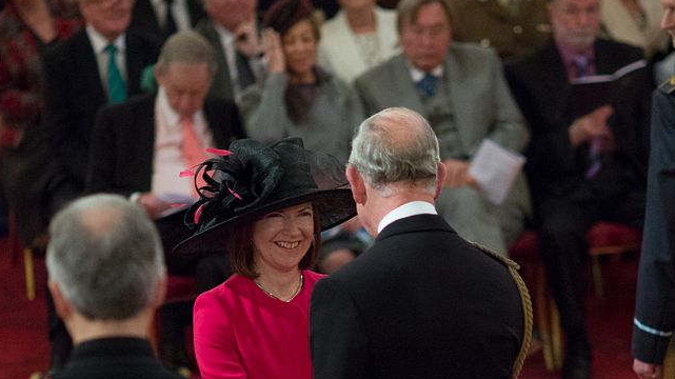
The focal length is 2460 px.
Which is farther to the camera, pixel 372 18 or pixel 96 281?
pixel 372 18

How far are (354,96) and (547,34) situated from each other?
161 centimetres

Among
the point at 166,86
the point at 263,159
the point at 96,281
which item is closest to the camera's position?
the point at 96,281

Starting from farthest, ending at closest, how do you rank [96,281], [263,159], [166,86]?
1. [166,86]
2. [263,159]
3. [96,281]

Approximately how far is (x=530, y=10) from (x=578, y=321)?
2376 mm

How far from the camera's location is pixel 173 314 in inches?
417

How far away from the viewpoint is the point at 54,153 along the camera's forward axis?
11031mm

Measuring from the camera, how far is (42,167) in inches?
448

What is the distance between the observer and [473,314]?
482cm

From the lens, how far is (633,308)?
40.7 ft

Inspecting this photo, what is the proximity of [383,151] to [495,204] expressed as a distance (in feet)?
20.3

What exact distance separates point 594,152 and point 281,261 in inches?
237

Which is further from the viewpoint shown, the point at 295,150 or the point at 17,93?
the point at 17,93

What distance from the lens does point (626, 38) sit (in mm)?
13115

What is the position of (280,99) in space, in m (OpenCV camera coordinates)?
(-0.25, -0.40, 10.80)

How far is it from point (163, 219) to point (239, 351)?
3.82 m

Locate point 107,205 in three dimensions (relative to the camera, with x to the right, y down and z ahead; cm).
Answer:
(-36, 3, 384)

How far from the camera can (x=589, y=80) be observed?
11100 mm

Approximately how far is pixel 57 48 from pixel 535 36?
2624 mm

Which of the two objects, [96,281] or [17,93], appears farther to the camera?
[17,93]

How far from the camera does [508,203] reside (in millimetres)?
11227

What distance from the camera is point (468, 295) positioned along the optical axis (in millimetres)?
4840

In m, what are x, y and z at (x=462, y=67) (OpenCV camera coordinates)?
(0.59, -0.57, 11.51)
